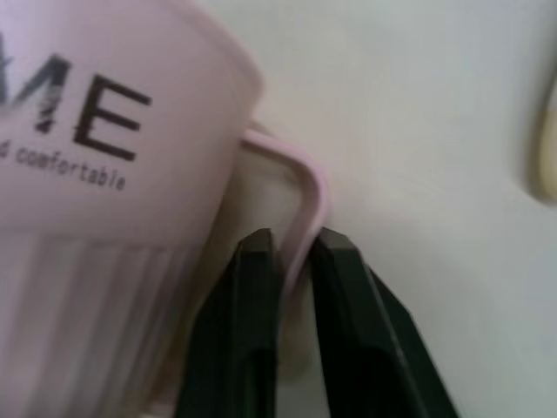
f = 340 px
measured depth of the surface at <42, 237>	6.0 cm
depth of the surface at <521, 173>	10.1 cm
the surface at <358, 286> distance from viewpoint	6.8 cm
the surface at <25, 373> camera range	6.0 cm
nearest to cam (the surface at <132, 127>|the surface at <542, 181>)	the surface at <132, 127>
the surface at <77, 252> camera range	6.2 cm
line length the surface at <42, 237> to the surface at <542, 181>	12.6 cm
